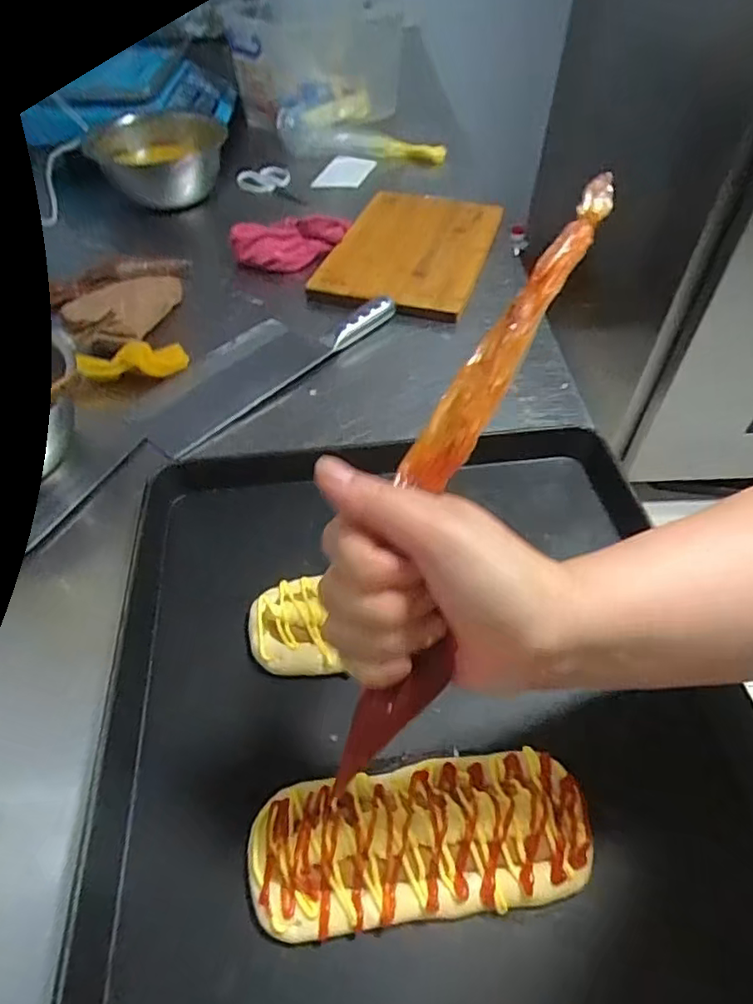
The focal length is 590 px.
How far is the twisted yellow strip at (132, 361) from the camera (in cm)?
60.8
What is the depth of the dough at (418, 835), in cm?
33.3
